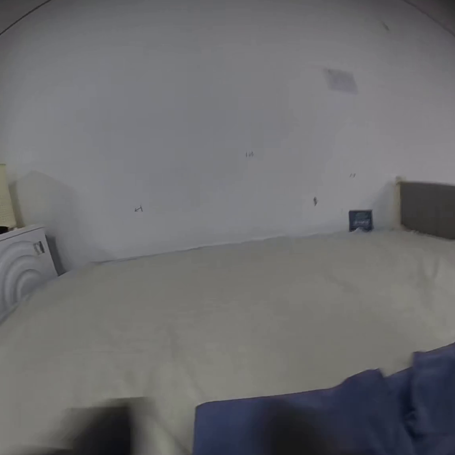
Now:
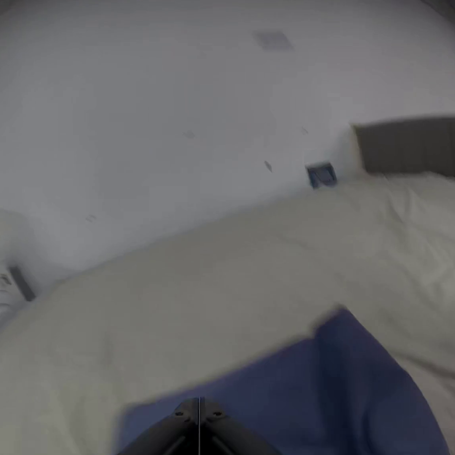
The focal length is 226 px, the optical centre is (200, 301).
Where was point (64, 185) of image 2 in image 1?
[122, 172]
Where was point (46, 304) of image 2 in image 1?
[86, 281]
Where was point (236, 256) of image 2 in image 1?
[295, 282]
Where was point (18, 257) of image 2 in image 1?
[57, 228]
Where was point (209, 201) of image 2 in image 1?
[255, 222]
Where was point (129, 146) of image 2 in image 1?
[194, 152]
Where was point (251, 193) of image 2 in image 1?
[295, 224]
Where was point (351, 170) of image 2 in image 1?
[389, 222]
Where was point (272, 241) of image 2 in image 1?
[325, 276]
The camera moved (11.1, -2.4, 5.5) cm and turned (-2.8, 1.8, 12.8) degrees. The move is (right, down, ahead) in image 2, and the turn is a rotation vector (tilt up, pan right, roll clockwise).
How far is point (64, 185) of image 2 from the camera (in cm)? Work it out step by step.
In image 1: (122, 172)
Lens distortion: too large to triangulate
Depth ≈ 97.9 cm
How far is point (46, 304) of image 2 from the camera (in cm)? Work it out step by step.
In image 1: (86, 281)
Lens distortion: too large to triangulate
Depth ≈ 73.5 cm
